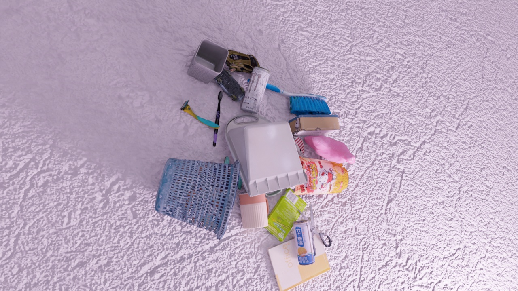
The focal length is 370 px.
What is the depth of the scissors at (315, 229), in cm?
123.7
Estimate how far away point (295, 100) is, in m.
1.270
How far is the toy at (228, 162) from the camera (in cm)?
116.2
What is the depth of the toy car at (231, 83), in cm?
121.5
